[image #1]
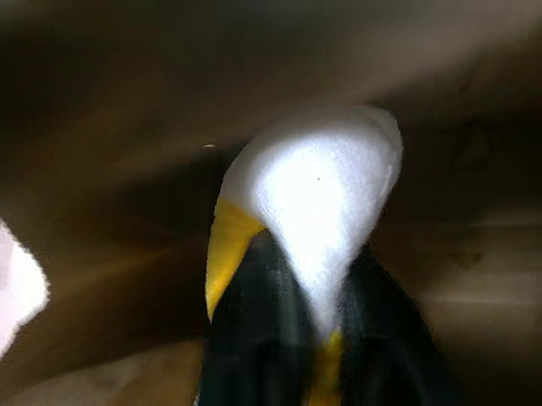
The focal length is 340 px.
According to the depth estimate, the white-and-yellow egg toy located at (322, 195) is 6.7 centimeters from the camera.
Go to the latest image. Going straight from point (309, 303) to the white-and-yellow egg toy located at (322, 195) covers 2.1 centimeters.
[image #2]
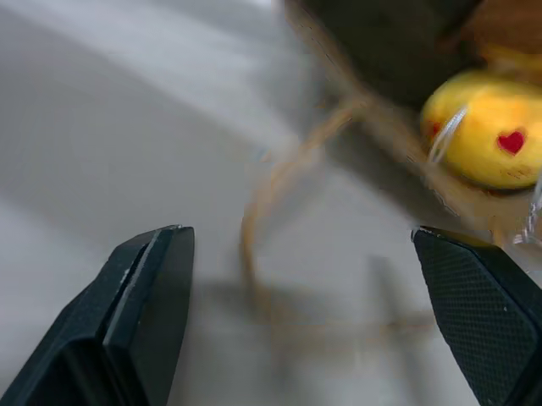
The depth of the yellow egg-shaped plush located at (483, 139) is 14.3 centimeters.
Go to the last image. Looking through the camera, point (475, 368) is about 7.1 centimeters away.
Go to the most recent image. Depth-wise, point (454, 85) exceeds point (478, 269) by 8.5 centimeters.
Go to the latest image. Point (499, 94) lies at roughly 14.5 centimeters from the camera.
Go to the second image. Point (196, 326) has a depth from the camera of 9.1 centimeters.
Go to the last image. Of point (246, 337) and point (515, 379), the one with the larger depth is point (246, 337).
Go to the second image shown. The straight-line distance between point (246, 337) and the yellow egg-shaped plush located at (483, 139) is 12.9 centimeters.
